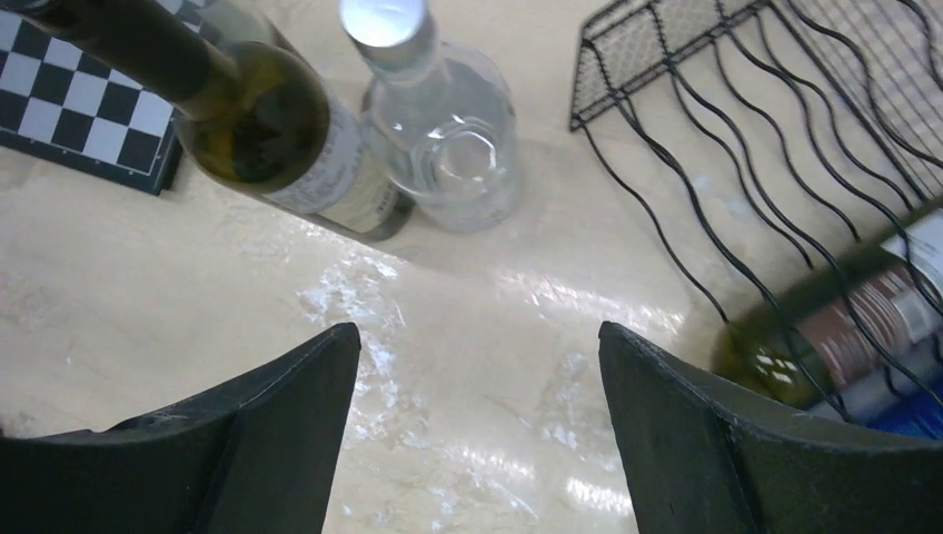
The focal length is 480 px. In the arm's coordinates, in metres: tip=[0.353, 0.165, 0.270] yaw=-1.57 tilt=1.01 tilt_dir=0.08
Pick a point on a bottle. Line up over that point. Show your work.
Bottle: at (266, 132)
Going straight down, the gripper lands at: (516, 364)
Offset right in the picture: about -0.101 m
Offset up in the picture: about 0.101 m
Picture right, in the arm's axes = (cos(yaw), sin(yaw)) = (cos(-1.57), sin(-1.57)) = (0.001, -1.000)
Picture up, in the arm's axes = (-sin(yaw), cos(yaw)) = (1.000, 0.001)
Move = offset right * picture right + offset up * picture up = -0.101 * (0.001, -1.000) + 0.101 * (1.000, 0.001) = (0.101, 0.101) m
Goal = tip + move = (0.353, 0.165) + (0.101, 0.101) = (0.454, 0.266) m
Distance to move = sqrt(0.101^2 + 0.101^2) = 0.143 m
Lined up already (within 0.02 m)? 0.143 >= 0.02, so no
